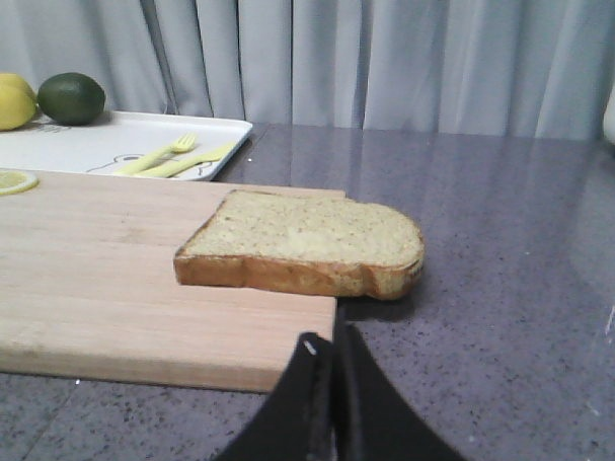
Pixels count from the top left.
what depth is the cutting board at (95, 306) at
10.3 inches

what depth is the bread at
11.6 inches

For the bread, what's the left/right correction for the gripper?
left 0.2 inches

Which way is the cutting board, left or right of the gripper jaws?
left

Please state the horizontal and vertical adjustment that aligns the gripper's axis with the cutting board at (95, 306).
left 4.8 inches, down 2.2 inches

